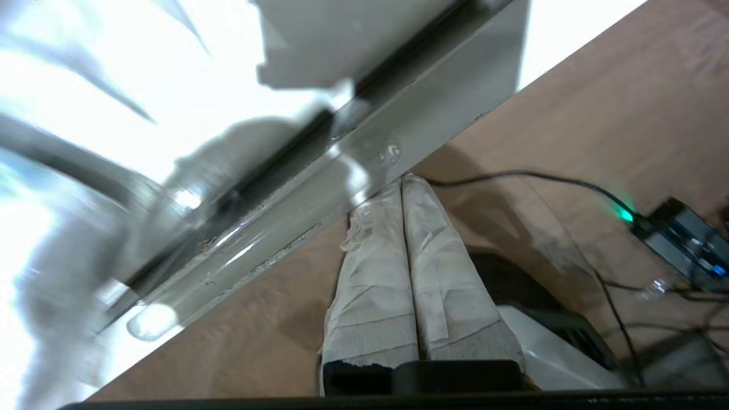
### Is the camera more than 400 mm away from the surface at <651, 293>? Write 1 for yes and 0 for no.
1

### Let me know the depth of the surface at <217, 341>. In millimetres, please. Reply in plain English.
The distance from the camera to the surface at <217, 341> is 992 mm.

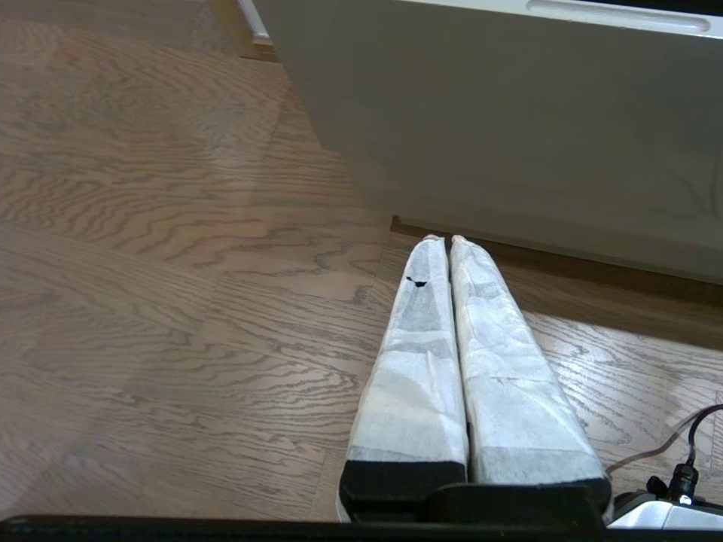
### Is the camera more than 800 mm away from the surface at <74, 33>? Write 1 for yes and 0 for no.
1

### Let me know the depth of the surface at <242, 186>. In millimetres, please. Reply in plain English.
The distance from the camera to the surface at <242, 186> is 1071 mm.

